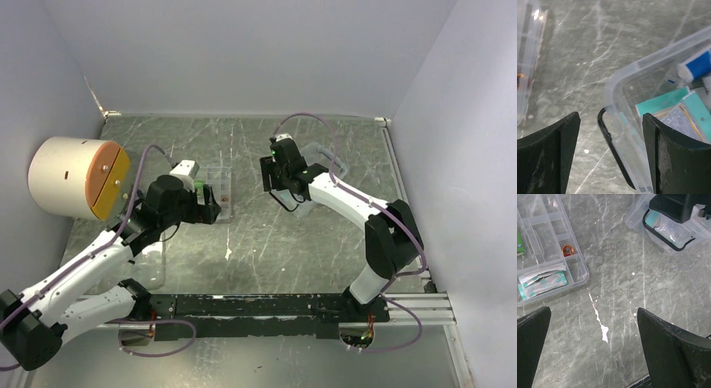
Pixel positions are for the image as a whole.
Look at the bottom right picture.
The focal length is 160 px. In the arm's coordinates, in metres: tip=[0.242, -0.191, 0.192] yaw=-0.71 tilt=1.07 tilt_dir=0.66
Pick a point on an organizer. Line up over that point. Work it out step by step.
Organizer: at (585, 273)
Where the gripper would land: (571, 315)
Gap right in the picture ~ 0.026 m
Gap up in the picture ~ 0.088 m
Picture right, in the arm's axes = (cos(yaw), sin(yaw)) = (cos(-0.71), sin(-0.71)) = (0.758, -0.652)
Picture up, in the arm's axes = (-sin(yaw), cos(yaw)) = (0.652, 0.758)
Move = gap right * picture right + gap up * picture up = 0.026 * (0.758, -0.652) + 0.088 * (0.652, 0.758) = (0.077, 0.050) m
Goal = tip + move = (0.242, -0.191) + (0.077, 0.050) = (0.319, -0.141) m
Distance to move = sqrt(0.077**2 + 0.050**2) = 0.092 m
Lined up before moving (within 0.02 m)? 0.092 >= 0.02, so no
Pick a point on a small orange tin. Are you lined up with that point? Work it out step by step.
Small orange tin: at (567, 249)
Where the gripper would land: (571, 315)
Gap right in the picture ~ -0.012 m
Gap up in the picture ~ 0.134 m
Picture right, in the arm's axes = (cos(yaw), sin(yaw)) = (cos(-0.71), sin(-0.71)) = (0.758, -0.652)
Picture up, in the arm's axes = (-sin(yaw), cos(yaw)) = (0.652, 0.758)
Move = gap right * picture right + gap up * picture up = -0.012 * (0.758, -0.652) + 0.134 * (0.652, 0.758) = (0.078, 0.109) m
Goal = tip + move = (0.242, -0.191) + (0.078, 0.109) = (0.320, -0.082) m
Distance to move = sqrt(0.078**2 + 0.109**2) = 0.134 m
Lined up (within 0.02 m)? 0.134 >= 0.02, so no
